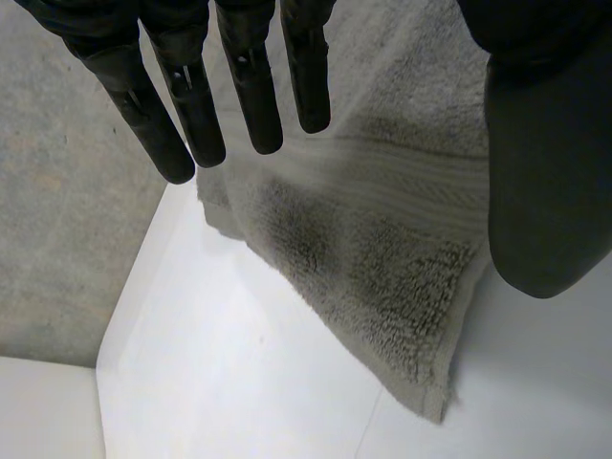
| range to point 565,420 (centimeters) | 10.0 |
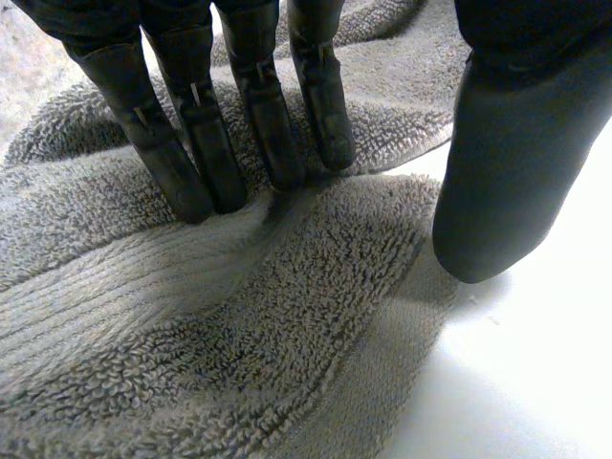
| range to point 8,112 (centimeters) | 46.1 |
